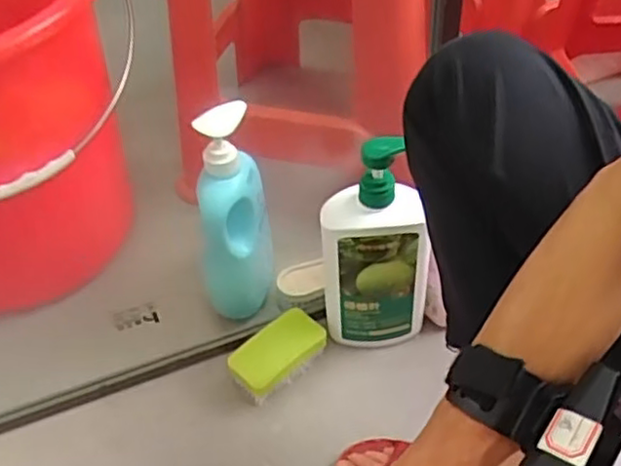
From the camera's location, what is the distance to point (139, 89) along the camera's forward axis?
3.461ft

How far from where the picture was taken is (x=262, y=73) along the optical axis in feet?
3.825

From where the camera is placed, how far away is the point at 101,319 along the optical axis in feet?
2.879

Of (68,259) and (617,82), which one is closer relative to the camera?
(68,259)

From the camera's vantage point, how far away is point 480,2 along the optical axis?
1.009 m

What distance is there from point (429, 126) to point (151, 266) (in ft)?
1.589

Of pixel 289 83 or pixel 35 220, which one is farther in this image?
pixel 289 83

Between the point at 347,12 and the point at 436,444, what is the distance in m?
0.900

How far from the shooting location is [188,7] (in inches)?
40.26

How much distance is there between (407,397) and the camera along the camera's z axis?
744 millimetres

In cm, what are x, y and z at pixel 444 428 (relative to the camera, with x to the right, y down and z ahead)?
(7.1, 10.4, 35.9)

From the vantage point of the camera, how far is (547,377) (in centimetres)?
35.4

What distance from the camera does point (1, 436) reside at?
2.404 feet

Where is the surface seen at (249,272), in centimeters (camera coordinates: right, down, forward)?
(-6.9, 4.5, 77.6)

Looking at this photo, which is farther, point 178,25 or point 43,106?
point 178,25

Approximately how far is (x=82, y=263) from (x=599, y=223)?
64.3 cm

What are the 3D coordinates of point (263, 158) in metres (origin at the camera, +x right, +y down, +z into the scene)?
(-0.057, -0.092, 0.852)

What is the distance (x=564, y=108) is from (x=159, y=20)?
2.755ft

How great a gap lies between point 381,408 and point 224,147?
12.80 inches

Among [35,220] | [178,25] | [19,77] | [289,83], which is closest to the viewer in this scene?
[35,220]

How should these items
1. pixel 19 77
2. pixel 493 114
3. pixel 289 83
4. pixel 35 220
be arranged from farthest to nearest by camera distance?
pixel 289 83 → pixel 19 77 → pixel 35 220 → pixel 493 114

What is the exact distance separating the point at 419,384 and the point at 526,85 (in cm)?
40.3

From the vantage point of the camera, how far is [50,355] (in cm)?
89.5
